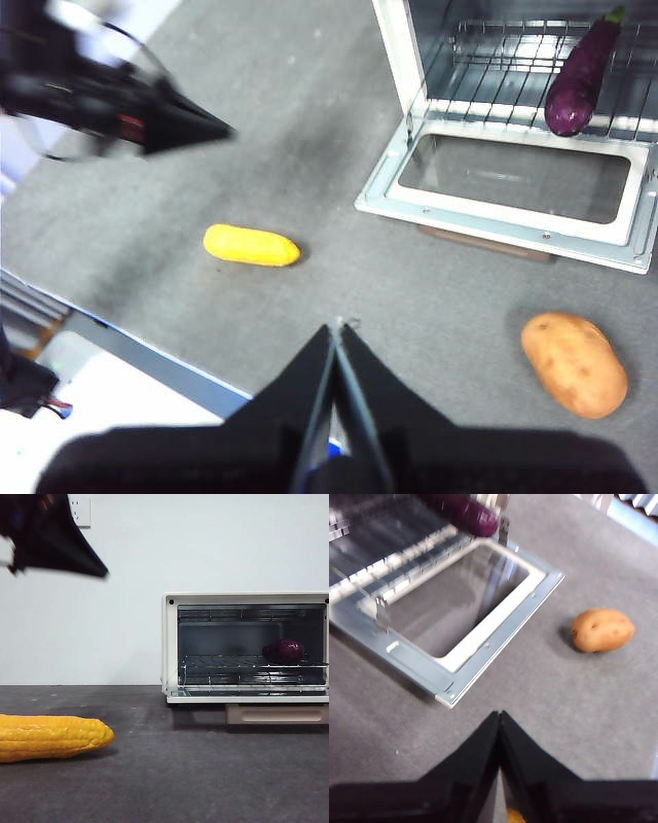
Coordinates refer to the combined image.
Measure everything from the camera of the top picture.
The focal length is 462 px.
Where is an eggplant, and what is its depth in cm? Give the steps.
Pixel: (578, 75)
Edge pixels: (564, 63), (603, 76)
Span in the image = sqrt((603 - 564)^2 + (76 - 63)^2) = 41 px
True span: about 3.7 cm
Distance = focal length * true span / span in the image = 462 * 3.7 / 41 = 41.7 cm
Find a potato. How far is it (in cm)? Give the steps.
Pixel: (575, 362)
Edge pixels: (541, 382), (609, 343)
Span in the image = sqrt((609 - 541)^2 + (382 - 343)^2) = 78 px
True span: about 6.1 cm
Distance = focal length * true span / span in the image = 462 * 6.1 / 78 = 36.1 cm
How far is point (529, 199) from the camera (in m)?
0.513
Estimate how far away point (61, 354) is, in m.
0.602
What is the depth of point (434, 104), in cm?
56.3
